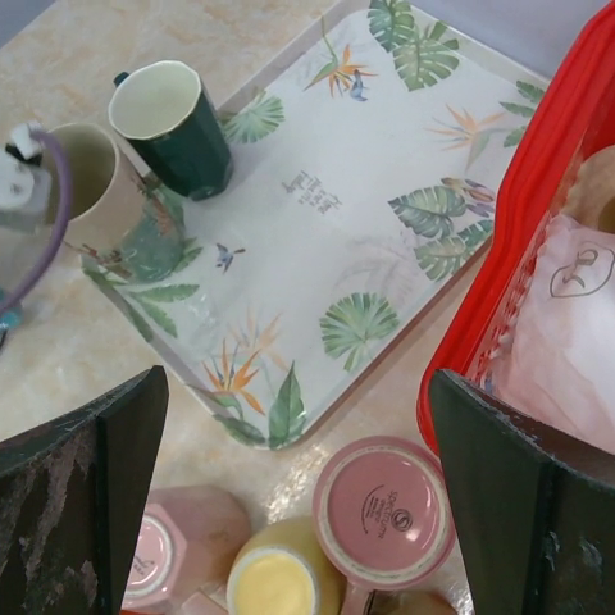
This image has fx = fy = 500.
Which way would you flick the cream mug seen at (283, 575), left or right from the camera's view, to widen its gap to the pink mug seen at (386, 532)?
A. left
B. right

A

For someone standing opposite the camera and facing it, is the pink mug seen at (386, 532) to their right or left of the cream mug seen at (283, 575)?
A. right
B. left

B

